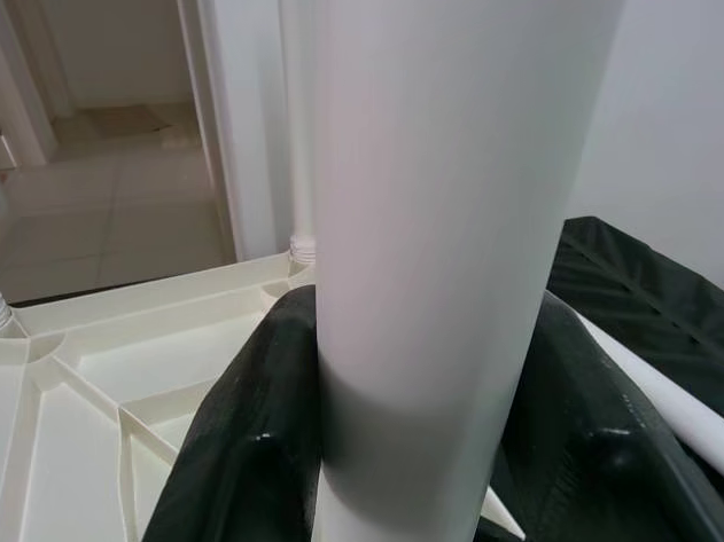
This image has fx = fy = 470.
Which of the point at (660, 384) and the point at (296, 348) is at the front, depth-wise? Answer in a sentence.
In the comparison between the point at (660, 384) and the point at (296, 348), the closer to the camera is the point at (296, 348).
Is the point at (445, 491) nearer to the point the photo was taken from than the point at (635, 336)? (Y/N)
Y
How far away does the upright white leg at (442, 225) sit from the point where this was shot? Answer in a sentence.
Looking through the camera, the upright white leg at (442, 225) is about 5.3cm away.
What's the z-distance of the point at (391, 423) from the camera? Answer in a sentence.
From the lens, the point at (391, 423) is about 6.4cm away.
